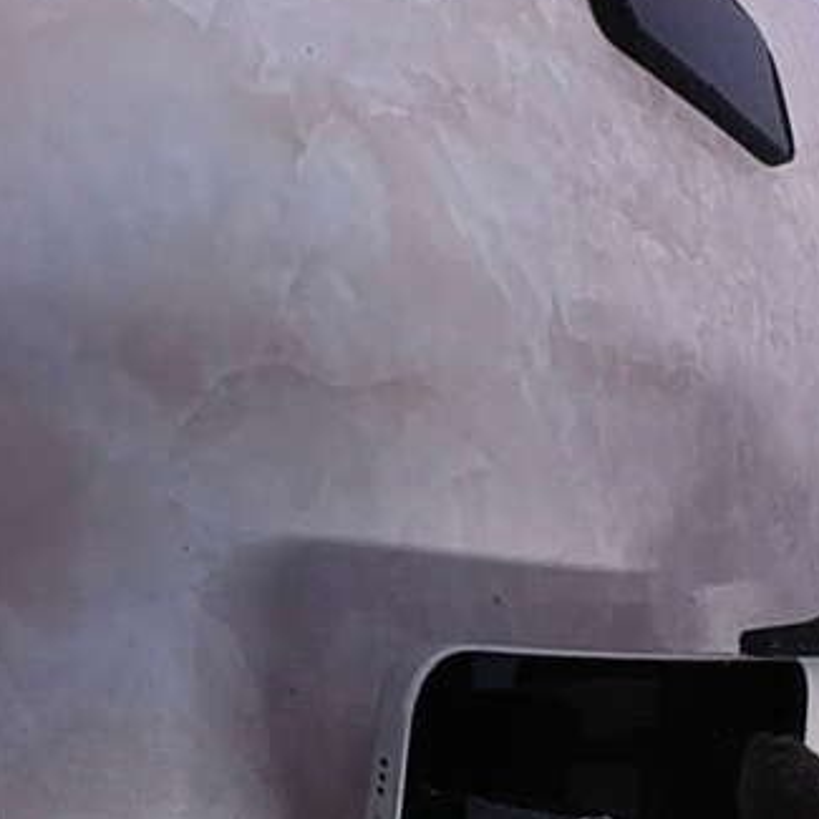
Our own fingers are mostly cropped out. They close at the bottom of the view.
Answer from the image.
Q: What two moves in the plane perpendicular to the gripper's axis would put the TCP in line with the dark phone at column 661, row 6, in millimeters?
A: right 109, up 76
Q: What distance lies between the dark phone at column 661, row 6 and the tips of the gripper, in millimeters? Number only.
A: 281
